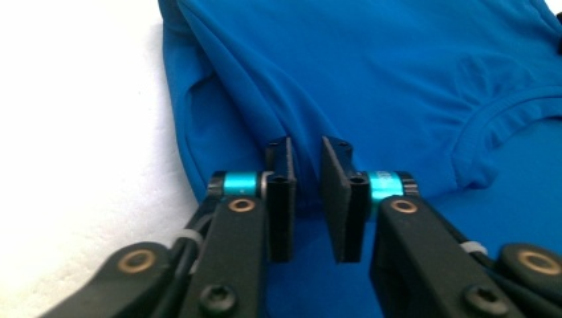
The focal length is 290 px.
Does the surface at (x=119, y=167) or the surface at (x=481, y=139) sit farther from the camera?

the surface at (x=481, y=139)

